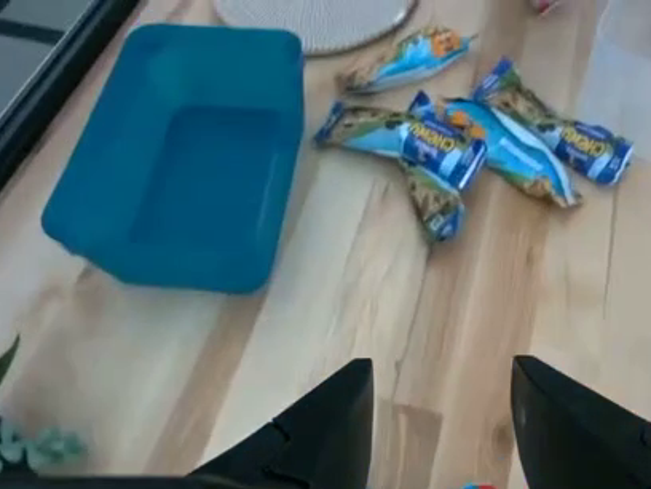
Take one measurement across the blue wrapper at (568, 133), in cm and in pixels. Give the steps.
True span: about 13.4 cm
Endpoints: (485, 77), (623, 170)
Span in pixels = sqrt((623 - 485)^2 + (170 - 77)^2) = 166 px
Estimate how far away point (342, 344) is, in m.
0.33
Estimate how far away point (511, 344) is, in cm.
33.1
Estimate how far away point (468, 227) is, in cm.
37.0
